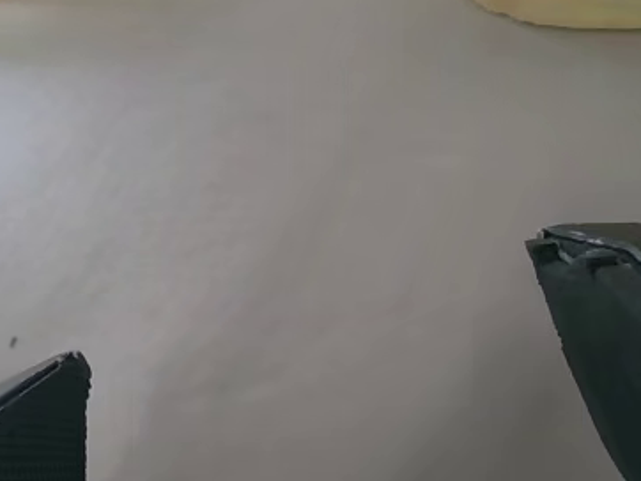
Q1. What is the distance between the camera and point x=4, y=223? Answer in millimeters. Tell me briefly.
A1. Point x=4, y=223 lies at roughly 170 millimetres from the camera.

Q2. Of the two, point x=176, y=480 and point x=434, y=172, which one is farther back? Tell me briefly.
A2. In this photo, of point x=176, y=480 and point x=434, y=172, the more distant one is point x=434, y=172.

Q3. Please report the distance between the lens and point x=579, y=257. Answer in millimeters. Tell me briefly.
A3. Seen from the camera, point x=579, y=257 lies at a depth of 91 millimetres.

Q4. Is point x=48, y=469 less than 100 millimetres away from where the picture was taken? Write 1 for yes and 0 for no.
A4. 1

